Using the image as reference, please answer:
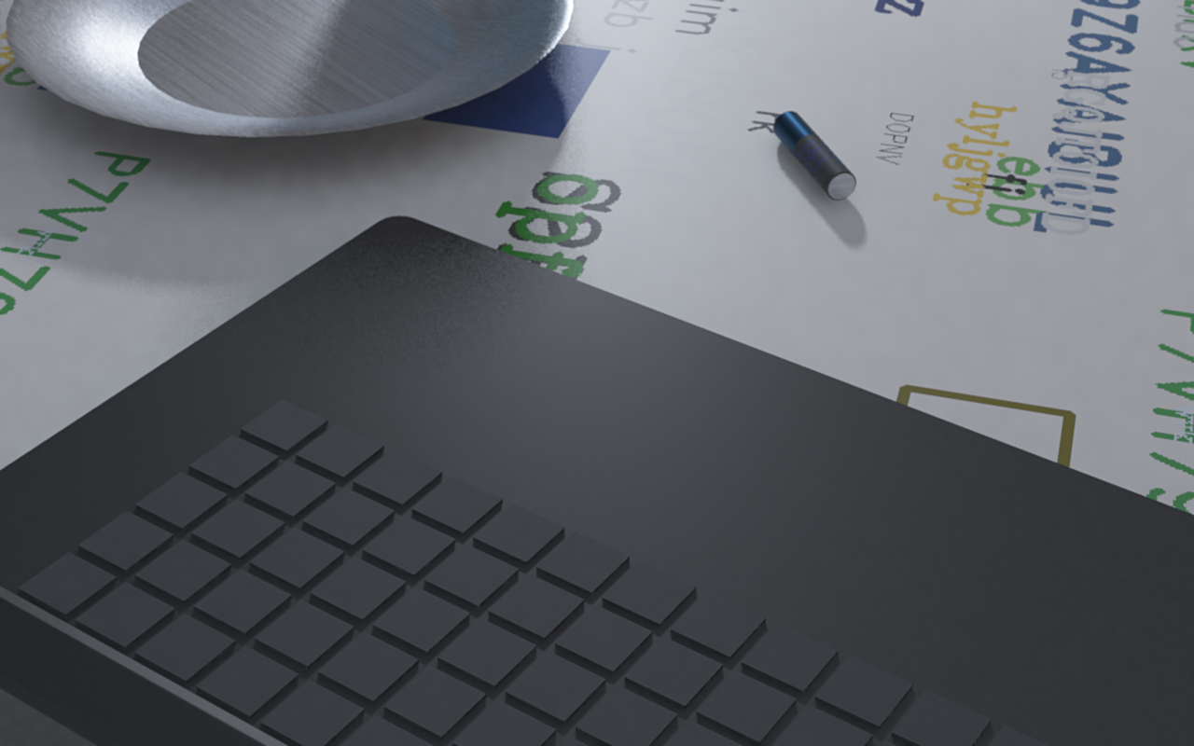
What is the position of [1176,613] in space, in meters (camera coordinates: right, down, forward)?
(0.135, 0.056, 0.468)

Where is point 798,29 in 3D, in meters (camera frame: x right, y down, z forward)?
(0.075, -0.128, 0.748)

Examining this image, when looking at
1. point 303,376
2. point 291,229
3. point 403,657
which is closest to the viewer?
point 403,657

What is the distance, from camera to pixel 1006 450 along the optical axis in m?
0.518

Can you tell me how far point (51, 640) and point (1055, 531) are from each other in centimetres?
35.0

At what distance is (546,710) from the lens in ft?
1.439

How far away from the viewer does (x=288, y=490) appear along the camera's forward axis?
50.0 cm

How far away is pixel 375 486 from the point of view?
0.502 metres

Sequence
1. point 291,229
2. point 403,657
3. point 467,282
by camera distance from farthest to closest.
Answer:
point 291,229, point 467,282, point 403,657

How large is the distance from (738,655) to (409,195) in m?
0.244

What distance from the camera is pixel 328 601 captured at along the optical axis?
18.37 inches

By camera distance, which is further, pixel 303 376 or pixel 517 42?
pixel 517 42

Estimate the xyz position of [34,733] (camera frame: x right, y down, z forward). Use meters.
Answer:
(-0.057, 0.037, 0.203)

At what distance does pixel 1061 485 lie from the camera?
50.6cm

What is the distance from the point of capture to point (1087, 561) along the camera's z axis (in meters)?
0.482

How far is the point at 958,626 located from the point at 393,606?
131 mm

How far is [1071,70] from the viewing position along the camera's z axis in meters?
0.722

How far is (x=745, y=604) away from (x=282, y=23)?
1.179 ft

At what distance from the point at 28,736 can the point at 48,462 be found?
311mm

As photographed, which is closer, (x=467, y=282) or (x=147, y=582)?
(x=147, y=582)

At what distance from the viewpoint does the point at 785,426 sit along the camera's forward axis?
52.6cm

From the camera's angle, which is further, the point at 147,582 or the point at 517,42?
the point at 517,42

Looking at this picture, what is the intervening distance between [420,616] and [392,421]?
3.07 inches
